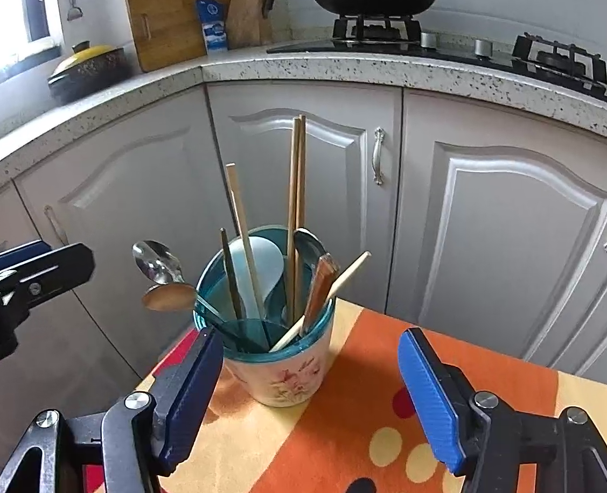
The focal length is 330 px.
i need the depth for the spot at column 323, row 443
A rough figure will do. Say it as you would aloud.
Eleven inches.
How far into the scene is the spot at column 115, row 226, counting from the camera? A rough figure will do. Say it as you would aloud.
Twenty-four inches.
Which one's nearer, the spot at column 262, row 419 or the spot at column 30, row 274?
The spot at column 30, row 274.
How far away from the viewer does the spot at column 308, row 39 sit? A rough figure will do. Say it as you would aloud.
Forty inches.
